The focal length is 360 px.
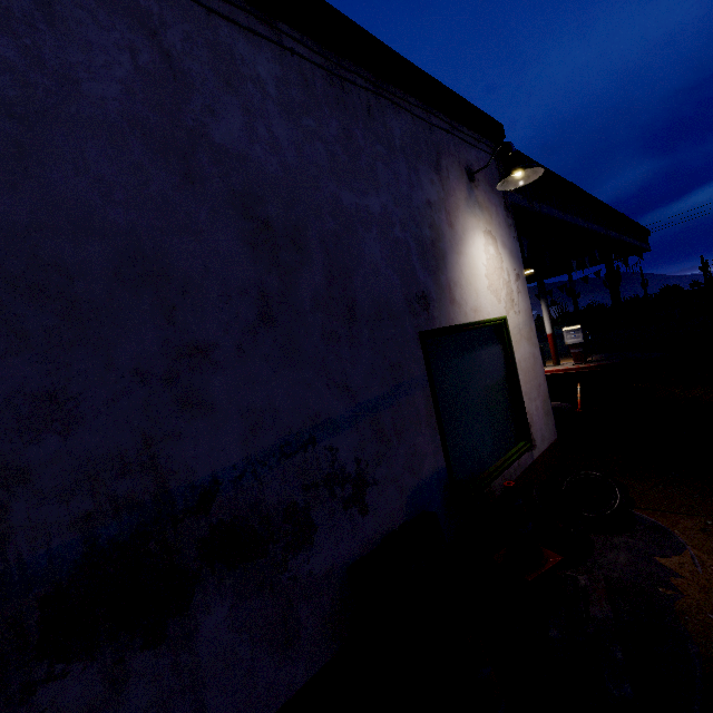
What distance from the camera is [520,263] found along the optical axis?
15.7 feet

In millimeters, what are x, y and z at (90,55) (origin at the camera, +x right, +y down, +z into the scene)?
(-1213, -1375, 1627)

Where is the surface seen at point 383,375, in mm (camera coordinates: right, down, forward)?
(204, 146, 2668)

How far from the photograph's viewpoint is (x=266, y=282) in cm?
209

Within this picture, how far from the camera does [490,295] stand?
4.05 metres

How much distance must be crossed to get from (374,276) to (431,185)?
143 cm

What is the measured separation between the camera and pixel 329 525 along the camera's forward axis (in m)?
2.17

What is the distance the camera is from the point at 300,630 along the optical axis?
1.95 metres

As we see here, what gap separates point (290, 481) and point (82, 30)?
239cm

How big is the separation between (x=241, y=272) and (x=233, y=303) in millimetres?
192

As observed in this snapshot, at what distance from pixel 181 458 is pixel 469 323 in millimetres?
2860

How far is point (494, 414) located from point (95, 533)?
11.5ft

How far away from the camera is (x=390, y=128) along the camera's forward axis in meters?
3.15

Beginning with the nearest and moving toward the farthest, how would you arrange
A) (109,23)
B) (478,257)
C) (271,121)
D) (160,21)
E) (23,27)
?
(23,27) → (109,23) → (160,21) → (271,121) → (478,257)

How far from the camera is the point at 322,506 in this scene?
7.06ft

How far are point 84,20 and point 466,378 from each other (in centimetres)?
350

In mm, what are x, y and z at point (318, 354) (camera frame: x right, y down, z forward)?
(-246, -11, 2279)

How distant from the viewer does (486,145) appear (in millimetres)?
4504

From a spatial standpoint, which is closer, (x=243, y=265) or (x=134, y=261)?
(x=134, y=261)

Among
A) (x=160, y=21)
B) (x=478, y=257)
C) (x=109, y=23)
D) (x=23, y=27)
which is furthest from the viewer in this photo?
(x=478, y=257)

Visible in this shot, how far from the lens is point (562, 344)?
21.8 m

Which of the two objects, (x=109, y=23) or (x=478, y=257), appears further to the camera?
(x=478, y=257)

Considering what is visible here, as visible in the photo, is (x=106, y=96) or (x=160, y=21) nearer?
(x=106, y=96)
